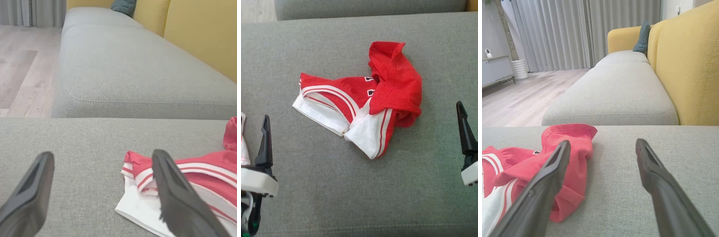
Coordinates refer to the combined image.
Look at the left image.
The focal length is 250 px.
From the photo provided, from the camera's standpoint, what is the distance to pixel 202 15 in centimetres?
116.2

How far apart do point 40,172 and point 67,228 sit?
0.164m

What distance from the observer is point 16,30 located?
10.001ft

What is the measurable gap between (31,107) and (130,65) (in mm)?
712

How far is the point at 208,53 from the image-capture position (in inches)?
42.33

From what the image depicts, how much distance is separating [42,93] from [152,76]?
2.963 ft

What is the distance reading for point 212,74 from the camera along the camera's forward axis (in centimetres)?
81.8

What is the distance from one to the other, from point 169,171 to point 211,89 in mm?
666

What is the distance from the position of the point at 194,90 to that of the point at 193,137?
1.035 feet

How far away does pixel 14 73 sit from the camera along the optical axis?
169.1cm

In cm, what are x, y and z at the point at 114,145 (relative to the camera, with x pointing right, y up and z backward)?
(-0.7, -4.0, -35.8)

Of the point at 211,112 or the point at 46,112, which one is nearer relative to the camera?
the point at 211,112

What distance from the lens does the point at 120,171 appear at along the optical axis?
30.2 cm

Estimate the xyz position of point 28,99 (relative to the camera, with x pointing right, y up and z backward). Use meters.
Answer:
(-0.495, 0.107, -1.354)

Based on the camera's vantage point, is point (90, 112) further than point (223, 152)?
Yes

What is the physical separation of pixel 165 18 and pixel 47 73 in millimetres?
873

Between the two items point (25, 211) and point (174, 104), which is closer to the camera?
point (25, 211)

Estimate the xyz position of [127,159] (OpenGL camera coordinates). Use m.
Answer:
(0.010, -0.049, -0.296)

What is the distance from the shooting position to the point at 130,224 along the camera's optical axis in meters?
0.235

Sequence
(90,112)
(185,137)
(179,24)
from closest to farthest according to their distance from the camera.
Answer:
1. (185,137)
2. (90,112)
3. (179,24)

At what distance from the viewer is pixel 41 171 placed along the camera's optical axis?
0.085 metres

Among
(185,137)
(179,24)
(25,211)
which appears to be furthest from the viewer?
(179,24)

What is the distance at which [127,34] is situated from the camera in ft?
4.131
